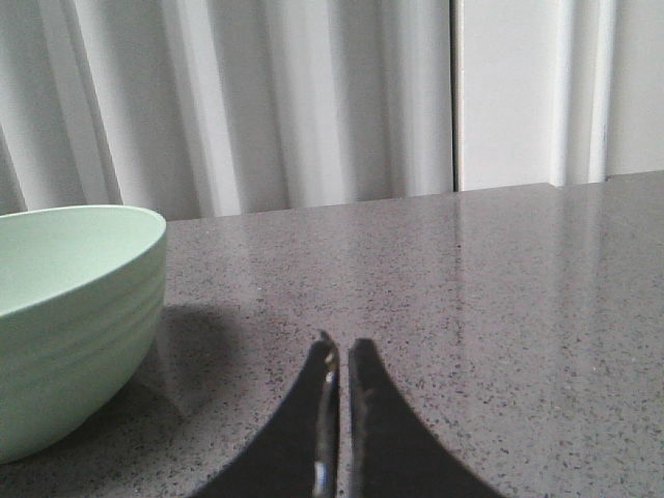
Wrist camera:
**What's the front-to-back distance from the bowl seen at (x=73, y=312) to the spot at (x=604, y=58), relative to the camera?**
39.0cm

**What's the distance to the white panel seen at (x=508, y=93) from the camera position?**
62.5cm

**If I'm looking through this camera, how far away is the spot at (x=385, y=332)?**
35.0cm

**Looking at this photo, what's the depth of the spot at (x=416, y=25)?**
60.8cm

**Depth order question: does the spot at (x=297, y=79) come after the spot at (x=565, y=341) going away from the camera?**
Yes

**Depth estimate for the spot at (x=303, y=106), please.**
65.3cm

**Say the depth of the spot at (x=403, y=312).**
37.5cm

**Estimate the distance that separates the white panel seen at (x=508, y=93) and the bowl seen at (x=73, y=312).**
55.9cm

